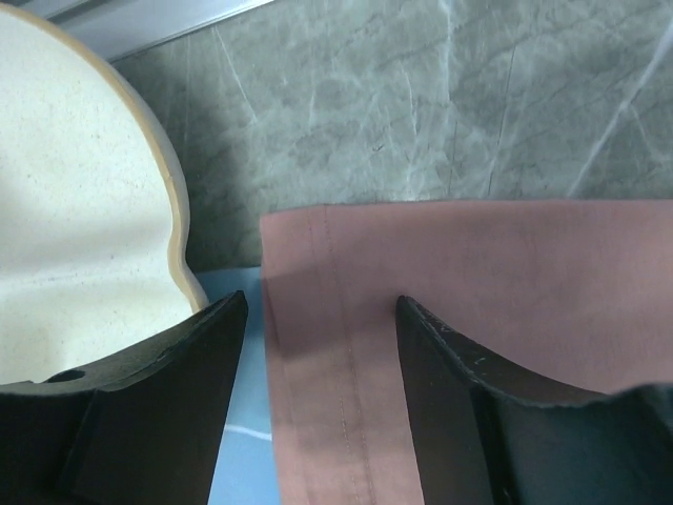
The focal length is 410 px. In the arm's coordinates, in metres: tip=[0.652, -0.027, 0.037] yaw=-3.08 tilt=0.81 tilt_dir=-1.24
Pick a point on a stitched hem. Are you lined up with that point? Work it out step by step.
Stitched hem: pixel (337, 347)
Where the gripper would land if it went straight down: (328, 297)
Offset right in the image: about 0.004 m
Offset up in the image: about -0.020 m
Image right, in the arm's axes = (cos(yaw), sin(yaw)) = (cos(-3.08), sin(-3.08)) = (-0.998, -0.062)
Image up, in the arm's axes = (-sin(yaw), cos(yaw)) = (0.062, -0.998)
Move = offset right * image right + offset up * image up = 0.004 * (-0.998, -0.062) + (-0.020) * (0.062, -0.998) = (-0.005, 0.020) m
Goal = tip + move = (0.652, -0.027) + (-0.005, 0.020) = (0.647, -0.007) m
Length of the move = sqrt((-0.005)^2 + 0.020^2) = 0.021 m
Lined up (within 0.02 m)? 0.021 >= 0.02, so no
